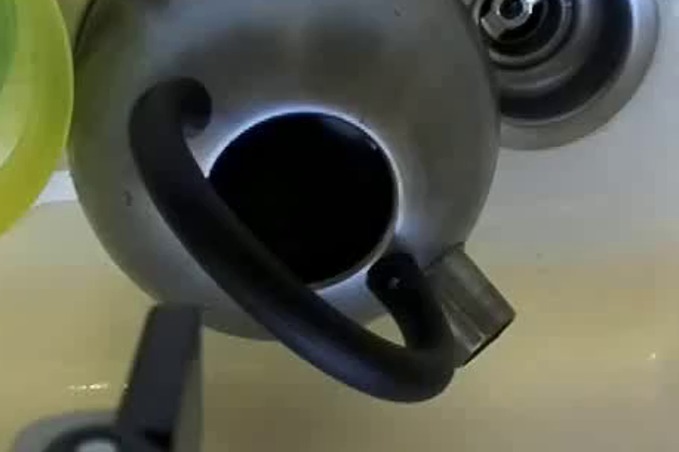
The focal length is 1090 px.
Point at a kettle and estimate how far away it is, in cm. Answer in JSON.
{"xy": [285, 123], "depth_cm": 40.2}
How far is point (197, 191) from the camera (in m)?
0.33
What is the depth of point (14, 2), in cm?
42.5
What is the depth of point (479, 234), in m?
0.57
